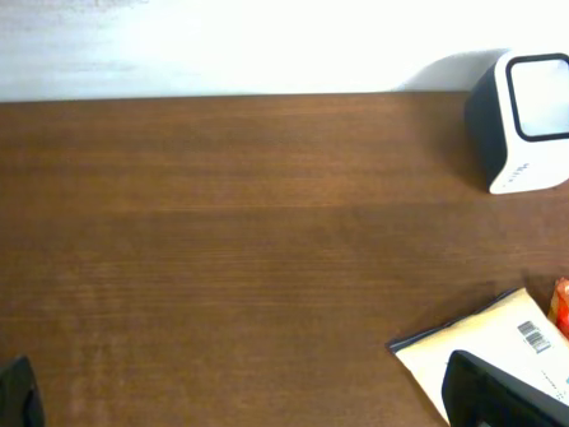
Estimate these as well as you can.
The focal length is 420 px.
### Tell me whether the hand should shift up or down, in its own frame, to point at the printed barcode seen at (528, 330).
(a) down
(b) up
a

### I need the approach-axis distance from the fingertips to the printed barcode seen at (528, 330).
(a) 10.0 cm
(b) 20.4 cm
b

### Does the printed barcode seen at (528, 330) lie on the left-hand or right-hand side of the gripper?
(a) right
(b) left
a

